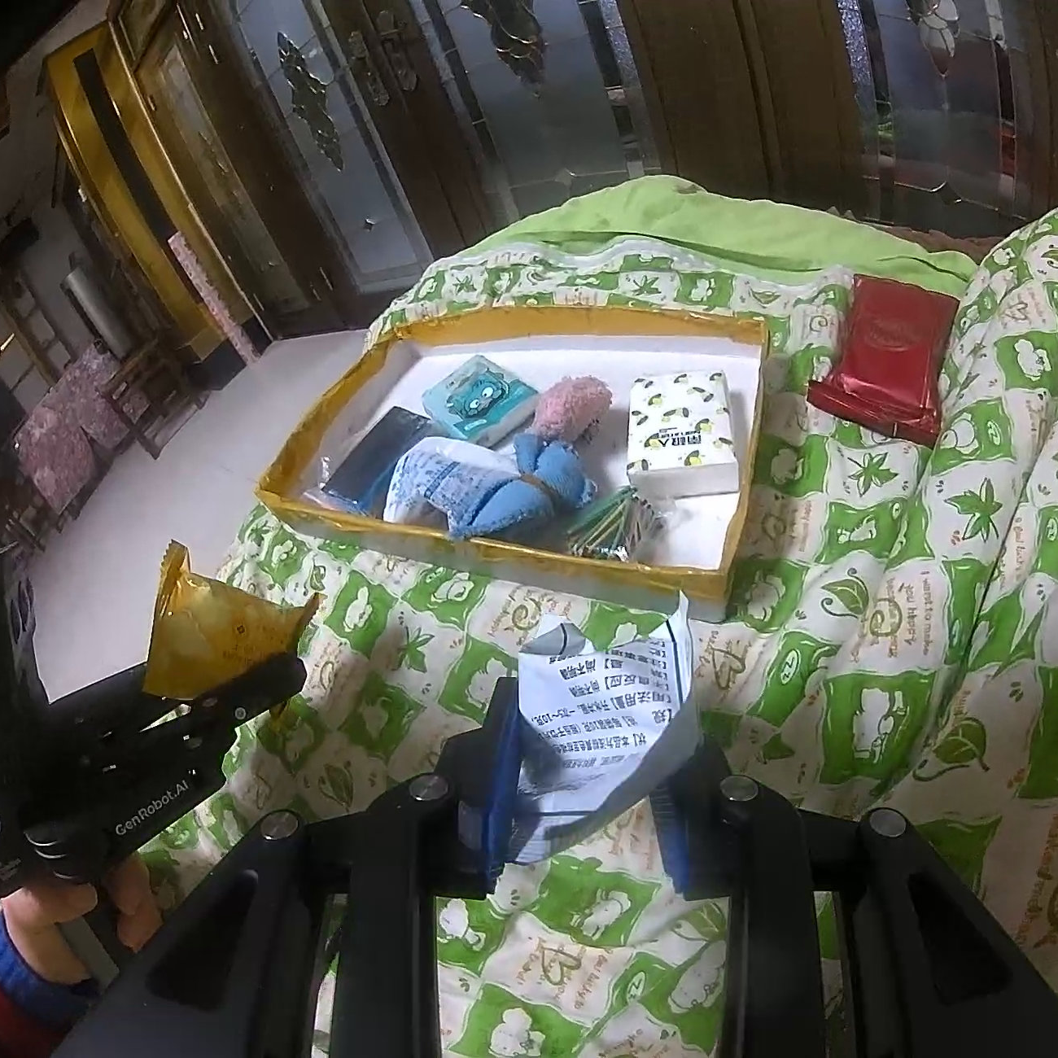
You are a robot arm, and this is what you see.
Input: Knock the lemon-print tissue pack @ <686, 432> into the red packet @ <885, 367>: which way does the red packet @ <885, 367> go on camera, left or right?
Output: Right
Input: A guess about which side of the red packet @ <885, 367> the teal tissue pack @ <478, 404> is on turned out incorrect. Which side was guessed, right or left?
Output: Right
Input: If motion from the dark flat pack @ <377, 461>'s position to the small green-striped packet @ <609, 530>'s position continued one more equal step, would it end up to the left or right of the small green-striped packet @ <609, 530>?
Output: Right
